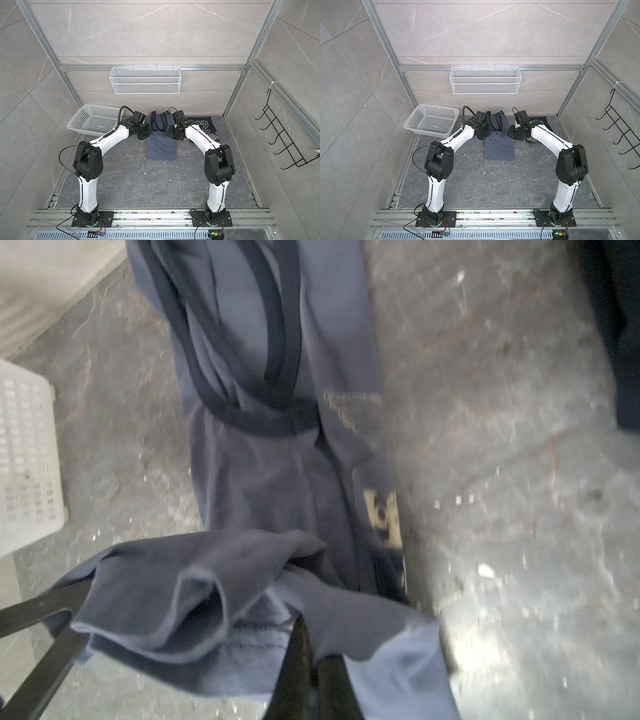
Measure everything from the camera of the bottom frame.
Question: what is distance of the white perforated basket at [3, 448] to the camera
(in meters) Answer in JSON.
Answer: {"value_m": 0.304}

Question: what depth is the surface at [379, 262] at
(in meters) Answer in JSON.
Answer: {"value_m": 0.188}

Question: Quick one: depth of the surface at [512, 679]? (in meters) Answer in JSON.
Answer: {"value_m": 0.178}

Question: How far away from the viewer does the surface at [619, 630] sit? (in meters) Answer in JSON.
Answer: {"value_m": 0.156}

